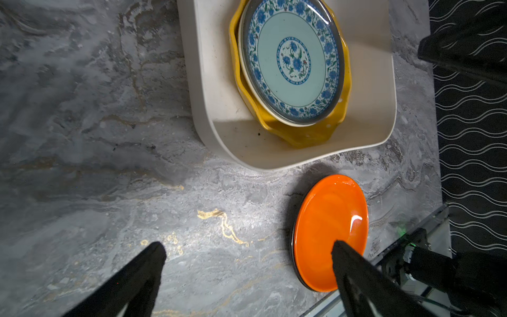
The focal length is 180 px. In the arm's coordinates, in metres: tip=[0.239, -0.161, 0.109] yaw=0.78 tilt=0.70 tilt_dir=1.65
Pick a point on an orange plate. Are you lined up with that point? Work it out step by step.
Orange plate: pixel (329, 219)
Going straight down, the gripper lands at: (200, 207)
Error right in the image ≈ 0.193 m
Error up in the image ≈ -0.041 m
Image right, in the arm's axes = (cos(yaw), sin(yaw)) = (cos(0.78), sin(0.78)) = (0.711, 0.703)
Image up, in the arm's axes = (-sin(yaw), cos(yaw)) = (-0.703, 0.711)
Move = error right · image right + error up · image up = 0.193 · (0.711, 0.703) + (-0.041) · (-0.703, 0.711) = (0.166, 0.107) m
New position = tip + move = (0.239, -0.161) + (0.166, 0.107) = (0.405, -0.054) m
Distance to move = √(0.166² + 0.107²) = 0.197 m
Lined up (within 0.02 m)? 0.197 ≥ 0.02, so no
